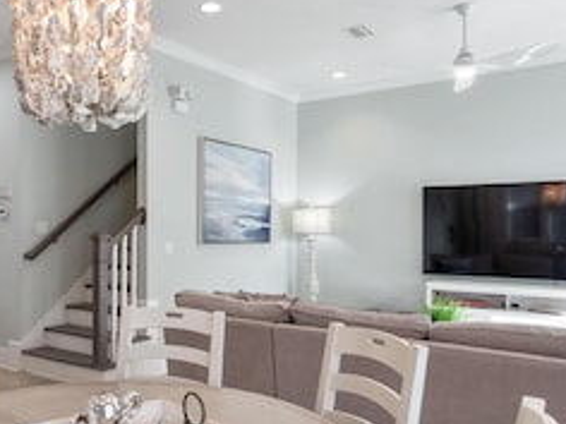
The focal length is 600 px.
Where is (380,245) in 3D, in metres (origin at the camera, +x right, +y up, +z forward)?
(0.96, -0.37, 6.51)

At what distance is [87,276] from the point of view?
5.53 metres

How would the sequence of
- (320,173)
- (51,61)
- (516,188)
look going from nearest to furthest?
(51,61), (516,188), (320,173)

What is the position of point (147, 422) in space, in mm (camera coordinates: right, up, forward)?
(-349, -532, 1458)

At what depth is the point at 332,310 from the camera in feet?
10.6

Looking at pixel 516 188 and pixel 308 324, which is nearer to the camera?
pixel 308 324

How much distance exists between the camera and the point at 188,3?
4.16 m

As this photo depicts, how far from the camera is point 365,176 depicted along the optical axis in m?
6.62

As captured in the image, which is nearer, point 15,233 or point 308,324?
point 308,324

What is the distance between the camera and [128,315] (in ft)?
7.05

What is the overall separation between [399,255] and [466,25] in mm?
2461

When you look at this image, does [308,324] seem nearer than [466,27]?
Yes

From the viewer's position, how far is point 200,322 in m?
2.15

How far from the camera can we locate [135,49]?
1.55 metres

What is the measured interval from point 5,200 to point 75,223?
27.4 inches

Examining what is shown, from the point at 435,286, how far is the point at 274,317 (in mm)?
3198

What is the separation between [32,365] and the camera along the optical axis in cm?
469

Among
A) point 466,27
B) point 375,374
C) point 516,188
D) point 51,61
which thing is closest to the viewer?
point 51,61

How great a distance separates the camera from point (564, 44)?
5.52 m

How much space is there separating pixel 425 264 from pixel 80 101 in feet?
16.9

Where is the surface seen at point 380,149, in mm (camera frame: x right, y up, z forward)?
(959, 644, 6563)

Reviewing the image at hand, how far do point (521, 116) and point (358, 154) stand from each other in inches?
62.4

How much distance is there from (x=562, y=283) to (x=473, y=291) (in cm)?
73
